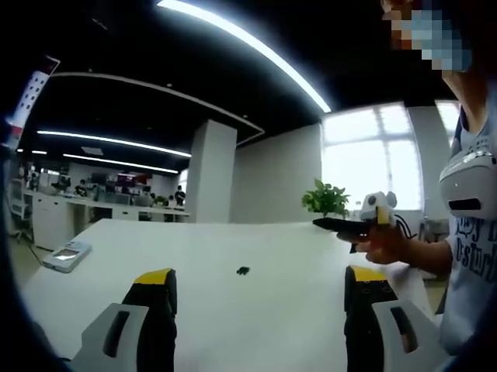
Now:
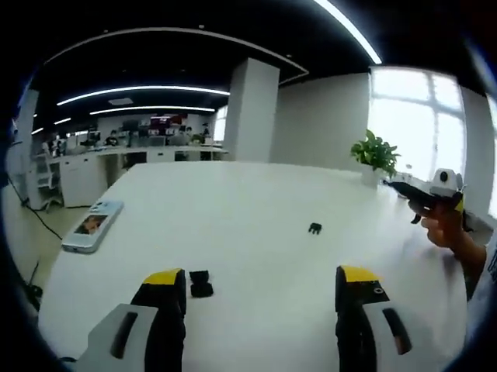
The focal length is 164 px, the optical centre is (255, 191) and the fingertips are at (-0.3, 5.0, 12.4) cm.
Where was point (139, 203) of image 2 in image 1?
[106, 248]
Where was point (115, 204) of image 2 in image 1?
[85, 245]
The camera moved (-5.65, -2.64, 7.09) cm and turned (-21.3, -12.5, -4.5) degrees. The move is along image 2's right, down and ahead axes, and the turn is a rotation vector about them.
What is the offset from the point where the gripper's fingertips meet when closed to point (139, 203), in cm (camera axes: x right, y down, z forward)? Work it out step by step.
Same point in image 1: (106, 248)
Lens distortion: too large to triangulate
Estimated depth ≈ 25.2 cm
Right of the camera ≈ -21.9 cm
Down from the camera ≈ 2.2 cm
From the fingertips = (right, down, depth) - fingertips = (-21.9, 2.2, 25.2) - (-0.3, 5.0, 12.4) = (-21.6, -2.8, 12.8) cm
Would closing now pinch that exact spot? no
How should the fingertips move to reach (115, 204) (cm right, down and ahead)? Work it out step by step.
Same point in image 1: (85, 245)
Lens distortion: too large to triangulate
Estimated depth ≈ 20.8 cm
Right of the camera ≈ -24.5 cm
Down from the camera ≈ 2.3 cm
From the fingertips = (right, down, depth) - fingertips = (-24.5, 2.3, 20.8) - (-0.3, 5.0, 12.4) = (-24.2, -2.7, 8.4) cm
Would closing now pinch that exact spot? no
